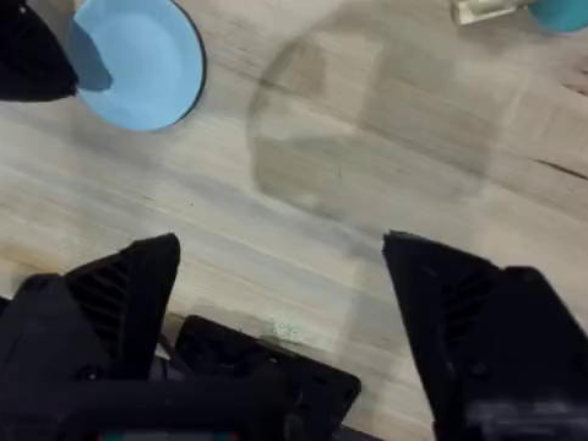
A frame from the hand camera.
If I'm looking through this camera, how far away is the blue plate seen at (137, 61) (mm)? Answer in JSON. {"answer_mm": 367}
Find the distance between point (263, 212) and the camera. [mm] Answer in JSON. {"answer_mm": 419}
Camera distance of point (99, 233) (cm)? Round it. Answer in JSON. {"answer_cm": 44}
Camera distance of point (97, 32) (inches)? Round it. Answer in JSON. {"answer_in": 14}
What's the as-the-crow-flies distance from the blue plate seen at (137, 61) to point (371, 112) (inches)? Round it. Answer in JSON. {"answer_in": 8}
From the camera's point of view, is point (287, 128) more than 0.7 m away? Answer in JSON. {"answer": false}
